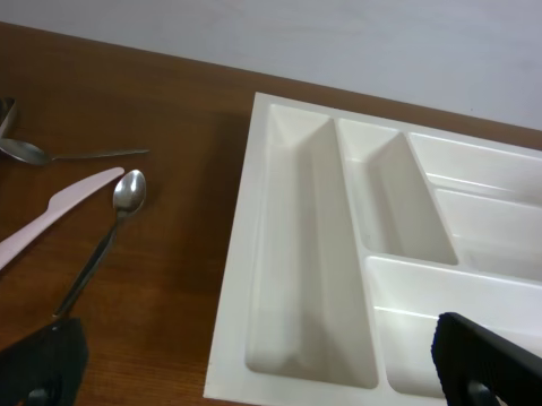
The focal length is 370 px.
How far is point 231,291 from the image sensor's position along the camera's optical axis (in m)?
0.21

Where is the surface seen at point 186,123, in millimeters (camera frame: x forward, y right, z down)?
(432, -100, -94)

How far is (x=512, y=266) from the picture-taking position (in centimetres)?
35.8

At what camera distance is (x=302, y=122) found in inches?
16.18

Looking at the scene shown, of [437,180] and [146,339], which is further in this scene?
[437,180]

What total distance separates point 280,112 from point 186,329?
0.830 ft

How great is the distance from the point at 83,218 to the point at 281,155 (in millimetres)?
216

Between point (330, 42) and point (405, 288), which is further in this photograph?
point (330, 42)

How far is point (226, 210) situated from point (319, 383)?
0.19 m

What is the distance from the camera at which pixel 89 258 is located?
0.27 m

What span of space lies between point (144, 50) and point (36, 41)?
0.15 m

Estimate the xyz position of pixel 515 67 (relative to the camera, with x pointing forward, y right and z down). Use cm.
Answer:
(58.2, 38.5, -21.4)

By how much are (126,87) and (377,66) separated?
0.38 meters

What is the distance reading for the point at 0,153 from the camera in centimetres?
32.7

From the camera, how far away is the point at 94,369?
0.21m

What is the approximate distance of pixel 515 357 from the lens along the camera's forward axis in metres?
0.07

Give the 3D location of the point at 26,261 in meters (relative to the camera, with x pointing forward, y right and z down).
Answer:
(0.254, -0.173, 0.042)

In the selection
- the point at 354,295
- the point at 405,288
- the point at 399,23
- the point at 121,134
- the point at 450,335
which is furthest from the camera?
the point at 399,23

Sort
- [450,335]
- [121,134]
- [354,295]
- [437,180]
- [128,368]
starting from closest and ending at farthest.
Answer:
[450,335]
[128,368]
[354,295]
[121,134]
[437,180]

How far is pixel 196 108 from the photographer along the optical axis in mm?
465

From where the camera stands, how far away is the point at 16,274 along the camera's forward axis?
246mm

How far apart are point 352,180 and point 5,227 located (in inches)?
12.89

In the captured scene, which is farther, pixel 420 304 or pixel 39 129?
pixel 39 129
